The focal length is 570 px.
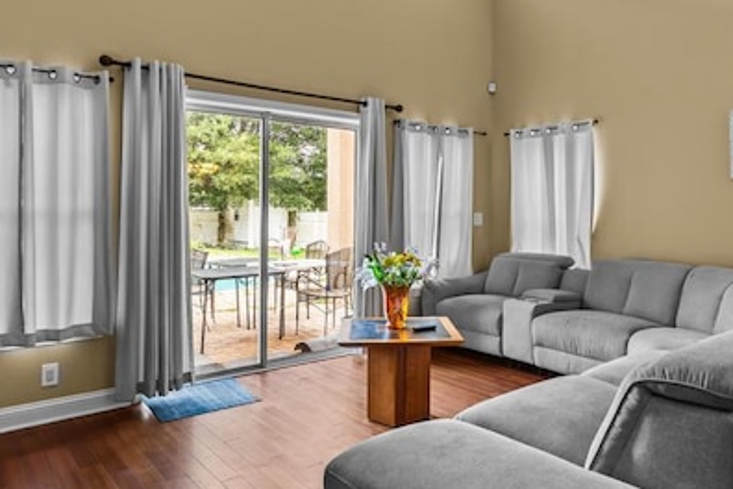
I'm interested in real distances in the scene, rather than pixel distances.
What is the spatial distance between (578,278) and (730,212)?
1.33 meters

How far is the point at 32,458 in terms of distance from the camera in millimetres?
3264

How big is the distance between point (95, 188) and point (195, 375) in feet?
4.87

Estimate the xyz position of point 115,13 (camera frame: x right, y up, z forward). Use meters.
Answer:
(-1.63, 1.52, 3.94)

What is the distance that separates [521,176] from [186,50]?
326 centimetres

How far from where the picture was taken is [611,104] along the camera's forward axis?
488cm

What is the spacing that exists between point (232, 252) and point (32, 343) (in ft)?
4.69

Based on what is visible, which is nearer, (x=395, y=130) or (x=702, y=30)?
(x=702, y=30)

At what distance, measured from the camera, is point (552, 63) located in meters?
5.39

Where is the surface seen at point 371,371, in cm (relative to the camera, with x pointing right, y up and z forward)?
(4, -80, 365)

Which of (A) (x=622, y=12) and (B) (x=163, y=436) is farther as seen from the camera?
(A) (x=622, y=12)

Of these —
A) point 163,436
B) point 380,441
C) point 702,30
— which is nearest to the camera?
point 380,441

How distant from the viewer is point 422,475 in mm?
1529

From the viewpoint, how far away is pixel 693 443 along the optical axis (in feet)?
4.60

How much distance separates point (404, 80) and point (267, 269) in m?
2.20

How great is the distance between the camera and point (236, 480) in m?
2.90

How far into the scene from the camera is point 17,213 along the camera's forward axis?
11.9 feet

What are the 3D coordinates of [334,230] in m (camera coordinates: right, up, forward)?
(-0.27, 0.13, 5.15)

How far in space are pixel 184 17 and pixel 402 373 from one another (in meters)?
2.91

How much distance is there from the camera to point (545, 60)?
5456 mm

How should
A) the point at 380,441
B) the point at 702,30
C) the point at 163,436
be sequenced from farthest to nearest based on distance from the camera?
the point at 702,30 > the point at 163,436 > the point at 380,441

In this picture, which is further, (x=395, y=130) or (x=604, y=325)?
(x=395, y=130)

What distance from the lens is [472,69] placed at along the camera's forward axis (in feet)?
19.4
